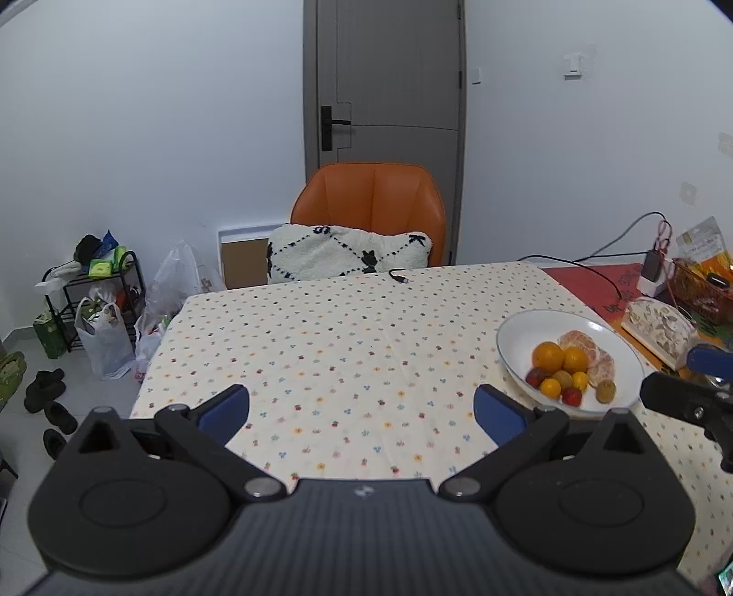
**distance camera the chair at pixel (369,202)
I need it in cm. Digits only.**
105.6

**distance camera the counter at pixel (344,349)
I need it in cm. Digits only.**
44.2

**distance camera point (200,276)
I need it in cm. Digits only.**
153.7

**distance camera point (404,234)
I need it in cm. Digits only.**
97.8

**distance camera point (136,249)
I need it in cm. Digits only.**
159.5

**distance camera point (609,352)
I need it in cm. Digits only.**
37.7

